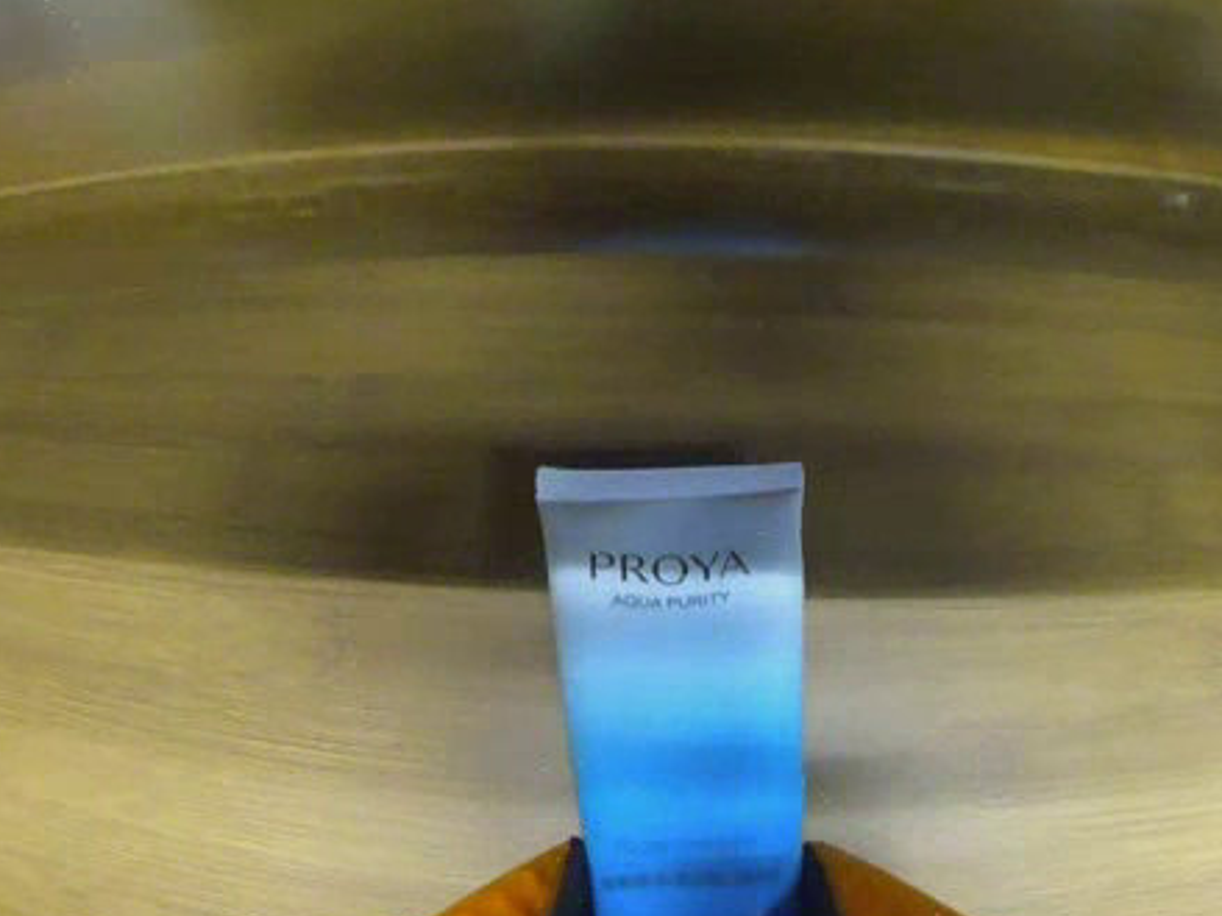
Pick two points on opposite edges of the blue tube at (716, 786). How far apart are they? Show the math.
Physical span ≈ 3.3 cm
Opposite edges: (578, 787), (804, 786)
Span in the image = √((804 − 578)² + (787 − 786)²) = 226 px
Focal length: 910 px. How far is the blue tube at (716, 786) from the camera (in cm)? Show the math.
Depth = focal length × physical span ÷ span in the image = 910 × 3.3 ÷ 226 = 13.3 cm
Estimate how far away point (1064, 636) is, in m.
0.173
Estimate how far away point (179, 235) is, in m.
0.214
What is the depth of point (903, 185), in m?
0.220
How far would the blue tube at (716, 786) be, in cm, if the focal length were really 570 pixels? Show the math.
Depth = focal length × physical span ÷ span in the image = 570 × 3.3 ÷ 226 = 8.3 cm
